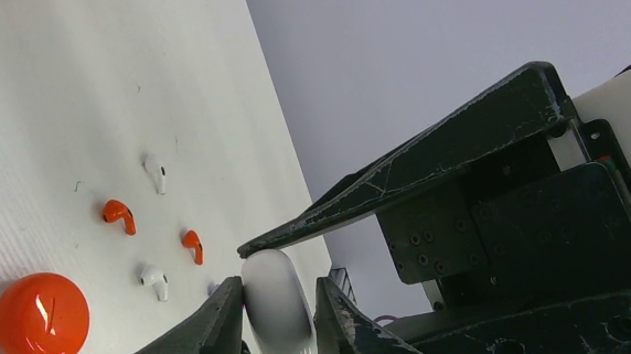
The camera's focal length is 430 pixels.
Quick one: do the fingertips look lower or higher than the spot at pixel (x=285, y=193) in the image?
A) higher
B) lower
B
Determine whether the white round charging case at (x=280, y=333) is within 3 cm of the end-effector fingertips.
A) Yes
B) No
A
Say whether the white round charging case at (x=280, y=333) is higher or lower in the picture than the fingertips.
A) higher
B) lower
B
